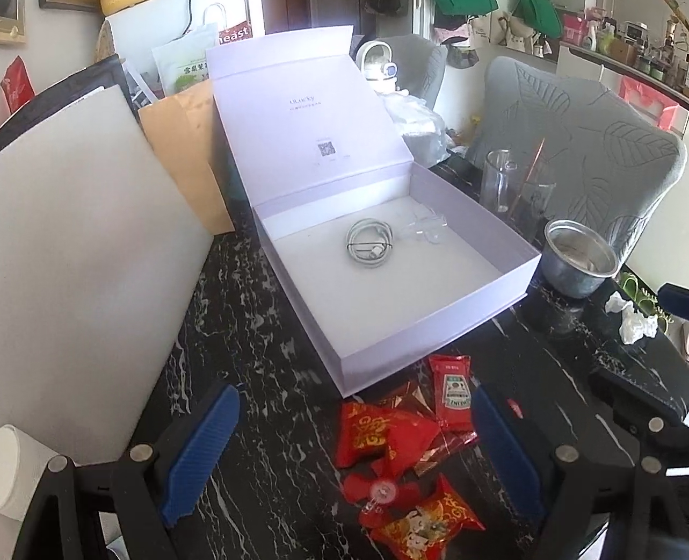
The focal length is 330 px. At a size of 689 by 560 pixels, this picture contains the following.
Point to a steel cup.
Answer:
(579,262)

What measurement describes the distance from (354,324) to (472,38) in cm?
225.9

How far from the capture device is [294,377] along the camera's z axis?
27.4 cm

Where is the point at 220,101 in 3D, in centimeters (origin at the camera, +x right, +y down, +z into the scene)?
(-16.9, -24.2, 37.8)

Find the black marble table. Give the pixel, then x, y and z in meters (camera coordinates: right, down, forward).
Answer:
[271, 482], at (-0.056, 0.151, 0.210)

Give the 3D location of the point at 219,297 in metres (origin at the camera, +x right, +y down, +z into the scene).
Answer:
(-0.137, 0.018, 0.344)

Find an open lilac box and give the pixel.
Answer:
[423, 315]

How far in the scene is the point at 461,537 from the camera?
16.9 centimetres

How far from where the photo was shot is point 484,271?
345 millimetres

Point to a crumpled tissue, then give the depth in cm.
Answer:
(636,321), 25.7 cm

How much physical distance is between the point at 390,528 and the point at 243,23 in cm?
120.7

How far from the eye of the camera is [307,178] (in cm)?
37.9

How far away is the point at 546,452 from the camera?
2.60 inches

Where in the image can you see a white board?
[45,245]

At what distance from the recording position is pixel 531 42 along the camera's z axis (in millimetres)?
1715

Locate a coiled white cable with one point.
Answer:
(370, 243)

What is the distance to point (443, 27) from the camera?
1.484 metres

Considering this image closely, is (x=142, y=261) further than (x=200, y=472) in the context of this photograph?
Yes

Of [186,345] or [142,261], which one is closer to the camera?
[142,261]

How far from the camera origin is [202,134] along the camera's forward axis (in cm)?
37.4

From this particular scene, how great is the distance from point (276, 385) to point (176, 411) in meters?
0.098

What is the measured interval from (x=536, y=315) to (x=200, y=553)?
37.8cm
